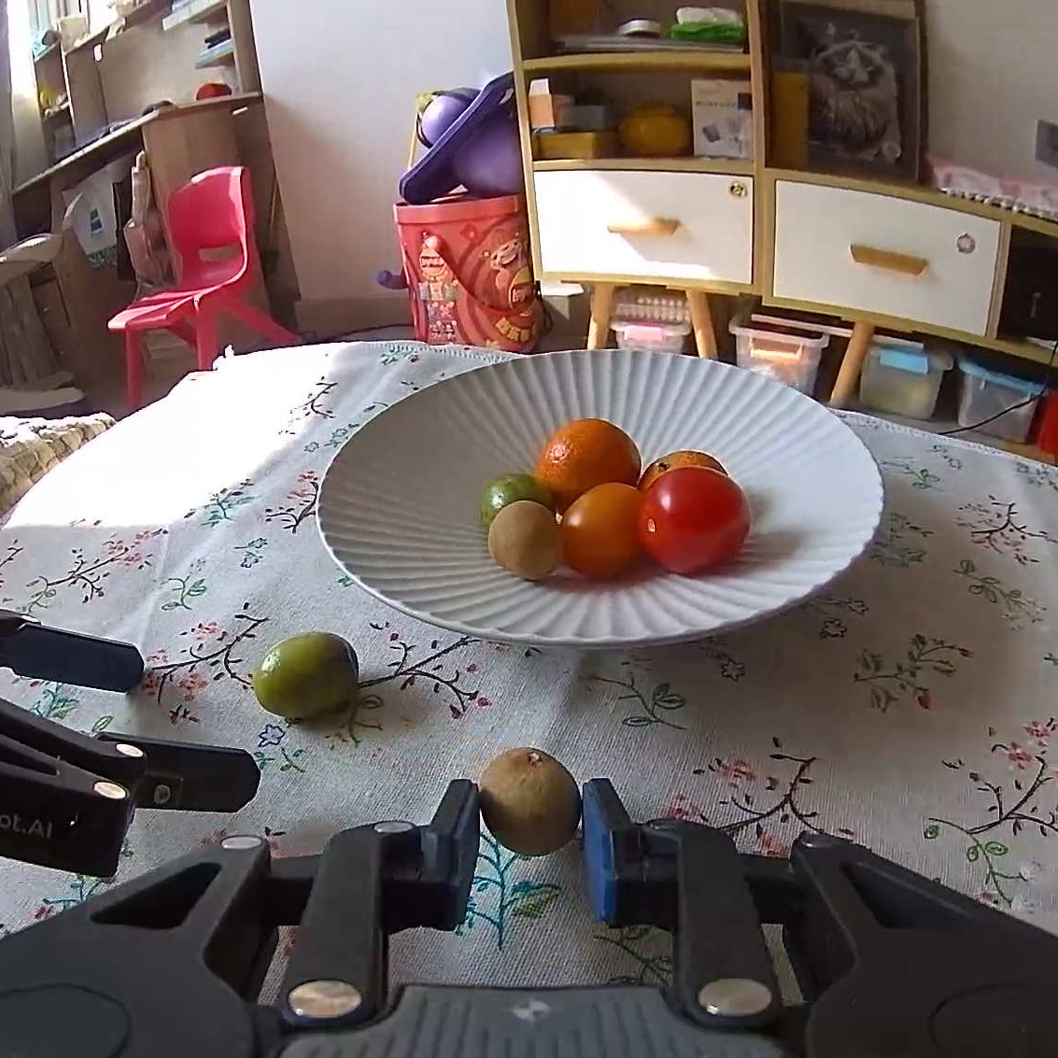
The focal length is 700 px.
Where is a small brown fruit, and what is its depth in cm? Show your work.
Location: (529, 805)
Opposite edges: (523, 747), (537, 857)
Size in pixels = sqrt((537 - 523)^2 + (857 - 747)^2) = 111 px
Physical size: about 2.2 cm
Depth = focal length * physical size / size in pixels = 700 * 2.2 / 111 = 13.9 cm
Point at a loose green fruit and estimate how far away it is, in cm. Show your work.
Location: (304, 673)
Opposite edges: (295, 636), (316, 717)
Size in pixels = sqrt((316 - 295)^2 + (717 - 636)^2) = 84 px
Physical size: about 2.6 cm
Depth = focal length * physical size / size in pixels = 700 * 2.6 / 84 = 21.7 cm
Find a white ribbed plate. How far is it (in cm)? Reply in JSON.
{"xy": [394, 580], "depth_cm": 21.5}
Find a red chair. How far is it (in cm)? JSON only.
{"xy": [199, 272], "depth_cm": 128.2}
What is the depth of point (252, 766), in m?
0.171
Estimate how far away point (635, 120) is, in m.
0.948
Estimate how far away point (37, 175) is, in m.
1.315
